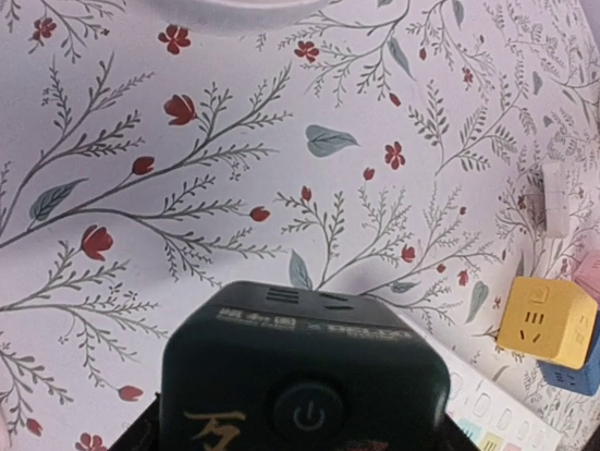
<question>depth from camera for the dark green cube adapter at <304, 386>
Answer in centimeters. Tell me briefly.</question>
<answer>The camera is 5.9 centimetres from the dark green cube adapter at <304, 386>.</answer>
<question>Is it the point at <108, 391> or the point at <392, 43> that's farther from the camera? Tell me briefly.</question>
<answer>The point at <392, 43>.</answer>
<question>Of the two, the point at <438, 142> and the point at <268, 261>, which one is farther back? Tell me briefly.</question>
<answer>Probably the point at <438, 142>.</answer>
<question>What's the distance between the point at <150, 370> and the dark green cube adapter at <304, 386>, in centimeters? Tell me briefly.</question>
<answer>Approximately 13.0 centimetres.</answer>
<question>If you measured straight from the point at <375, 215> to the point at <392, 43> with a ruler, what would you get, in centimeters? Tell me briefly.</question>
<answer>They're about 11.7 centimetres apart.</answer>
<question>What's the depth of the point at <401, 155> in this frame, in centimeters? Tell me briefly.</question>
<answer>Approximately 22.0 centimetres.</answer>
